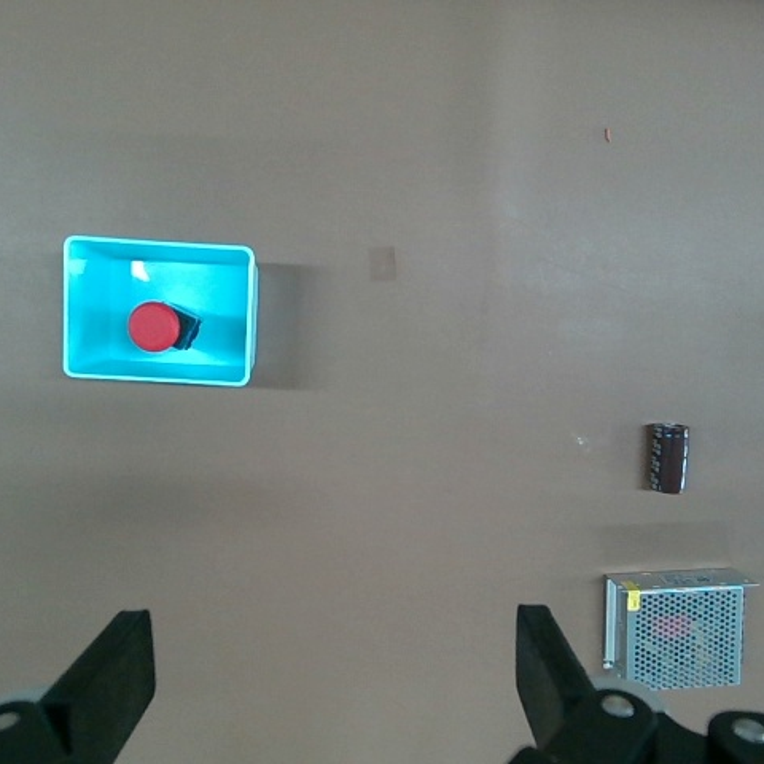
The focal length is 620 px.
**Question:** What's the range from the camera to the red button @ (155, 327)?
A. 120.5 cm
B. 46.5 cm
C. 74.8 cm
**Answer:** B.

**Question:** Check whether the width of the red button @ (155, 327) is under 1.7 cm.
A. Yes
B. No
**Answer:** B.

